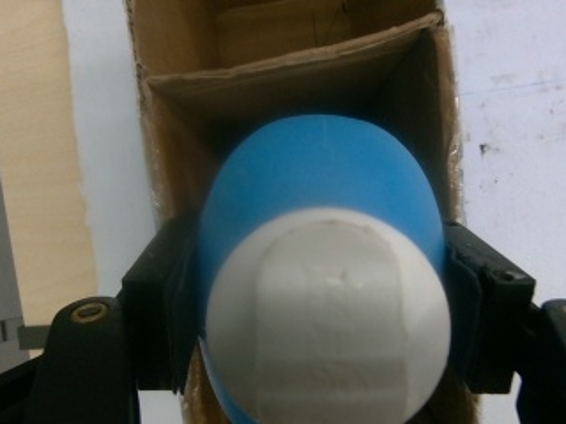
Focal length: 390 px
1. For this image, determine the depth of the point at [457, 55].
10.9 inches
2. Can you estimate how far the white cap seen at [329, 318] is from the point at [527, 66]?
11.7 inches
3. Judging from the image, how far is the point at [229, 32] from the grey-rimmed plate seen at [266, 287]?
not in view
